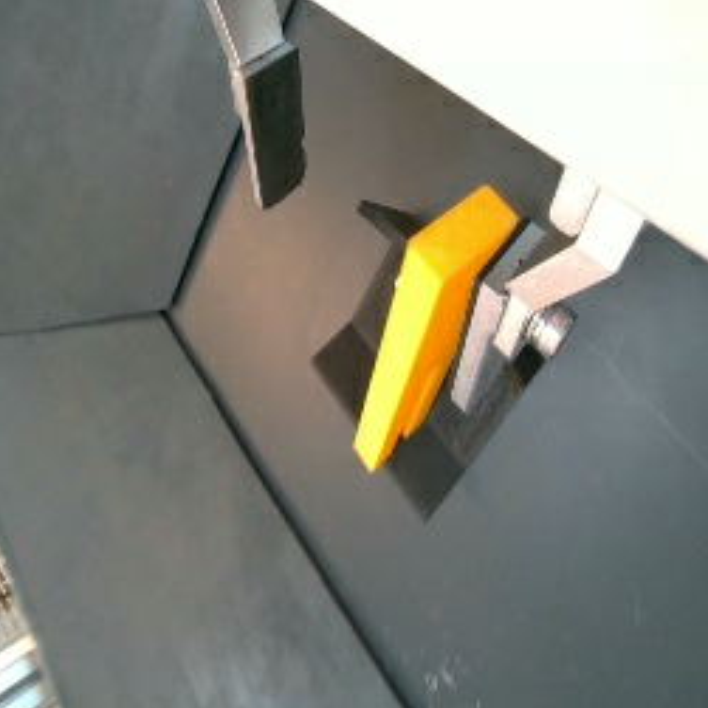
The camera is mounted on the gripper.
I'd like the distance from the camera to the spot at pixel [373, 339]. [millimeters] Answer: Approximately 337 mm
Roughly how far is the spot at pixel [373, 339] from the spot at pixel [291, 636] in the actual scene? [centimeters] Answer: Approximately 19.7 cm
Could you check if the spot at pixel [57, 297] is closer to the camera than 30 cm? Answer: No
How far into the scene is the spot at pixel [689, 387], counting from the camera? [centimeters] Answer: Approximately 24.8 cm
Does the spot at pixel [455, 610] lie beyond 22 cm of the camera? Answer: Yes
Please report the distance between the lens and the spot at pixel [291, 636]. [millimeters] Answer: Approximately 362 mm
